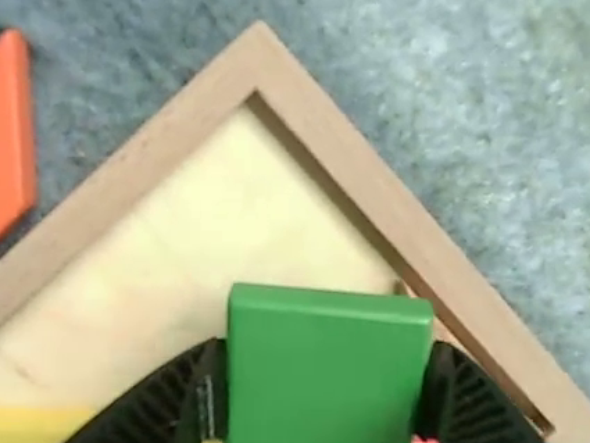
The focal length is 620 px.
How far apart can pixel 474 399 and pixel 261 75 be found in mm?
70

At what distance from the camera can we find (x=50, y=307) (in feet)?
0.431

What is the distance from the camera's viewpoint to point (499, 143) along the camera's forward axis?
13.6 cm

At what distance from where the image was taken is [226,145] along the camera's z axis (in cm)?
12.8

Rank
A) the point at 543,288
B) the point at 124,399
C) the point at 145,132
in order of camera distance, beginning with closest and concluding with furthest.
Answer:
the point at 124,399, the point at 145,132, the point at 543,288

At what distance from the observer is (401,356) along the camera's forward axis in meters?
0.112

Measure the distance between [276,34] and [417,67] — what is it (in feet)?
0.098

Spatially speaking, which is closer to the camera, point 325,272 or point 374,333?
point 374,333

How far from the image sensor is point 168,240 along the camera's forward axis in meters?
0.131

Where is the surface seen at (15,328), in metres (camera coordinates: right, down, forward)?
(-0.059, 0.023, 0.132)

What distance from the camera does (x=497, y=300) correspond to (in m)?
0.132

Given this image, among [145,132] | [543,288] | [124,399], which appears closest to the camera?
[124,399]

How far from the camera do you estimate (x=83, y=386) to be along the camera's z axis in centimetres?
13.7

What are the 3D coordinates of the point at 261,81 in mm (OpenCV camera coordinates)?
(-6, -27, 121)

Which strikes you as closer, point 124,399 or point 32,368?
point 124,399

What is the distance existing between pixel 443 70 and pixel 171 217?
0.065m

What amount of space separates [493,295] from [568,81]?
0.157 feet

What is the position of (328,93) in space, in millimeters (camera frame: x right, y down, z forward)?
(7, -27, 132)

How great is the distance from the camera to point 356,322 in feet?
0.365

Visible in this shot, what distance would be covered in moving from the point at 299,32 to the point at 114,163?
46mm

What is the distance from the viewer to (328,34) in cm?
13.0

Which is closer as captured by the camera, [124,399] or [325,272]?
[124,399]

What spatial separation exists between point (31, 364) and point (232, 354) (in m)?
0.050
